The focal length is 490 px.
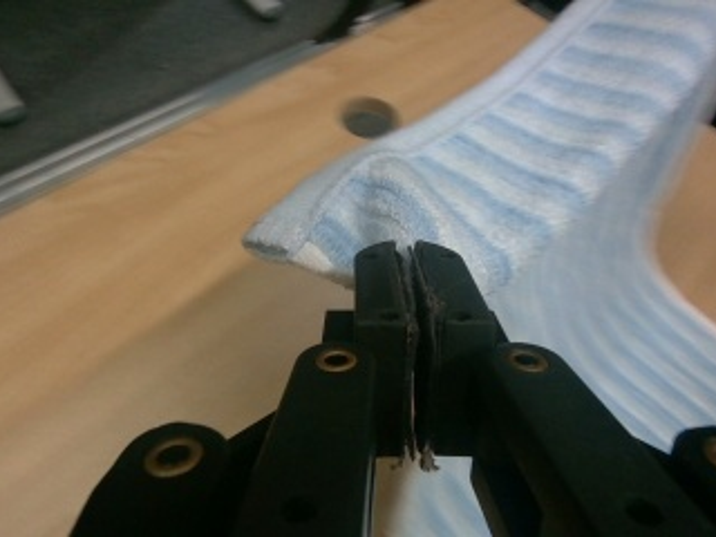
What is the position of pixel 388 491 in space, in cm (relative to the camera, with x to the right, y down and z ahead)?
(1.6, 12.1, 26.4)

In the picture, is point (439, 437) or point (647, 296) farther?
point (647, 296)

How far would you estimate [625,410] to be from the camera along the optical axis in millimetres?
299

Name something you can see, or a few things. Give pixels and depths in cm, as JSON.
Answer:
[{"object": "towel", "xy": [509, 168], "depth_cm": 17.8}]

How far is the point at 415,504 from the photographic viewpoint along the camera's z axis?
0.262m

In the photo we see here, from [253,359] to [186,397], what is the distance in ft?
0.141

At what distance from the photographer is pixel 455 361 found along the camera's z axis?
82mm

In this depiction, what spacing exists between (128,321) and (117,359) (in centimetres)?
2.4

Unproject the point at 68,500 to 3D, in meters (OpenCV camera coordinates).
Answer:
(-0.149, 0.119, 0.247)

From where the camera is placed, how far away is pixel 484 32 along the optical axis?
0.475m

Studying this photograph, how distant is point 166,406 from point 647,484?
26.9 centimetres

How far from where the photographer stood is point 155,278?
312 millimetres

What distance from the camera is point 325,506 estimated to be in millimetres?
50

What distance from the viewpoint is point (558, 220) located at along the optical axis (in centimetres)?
17.1

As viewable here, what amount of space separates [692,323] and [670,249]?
0.200ft

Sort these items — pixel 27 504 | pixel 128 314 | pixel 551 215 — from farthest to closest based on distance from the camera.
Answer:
pixel 128 314 > pixel 27 504 > pixel 551 215

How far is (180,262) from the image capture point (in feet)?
1.047

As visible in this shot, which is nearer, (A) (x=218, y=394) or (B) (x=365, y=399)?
(B) (x=365, y=399)
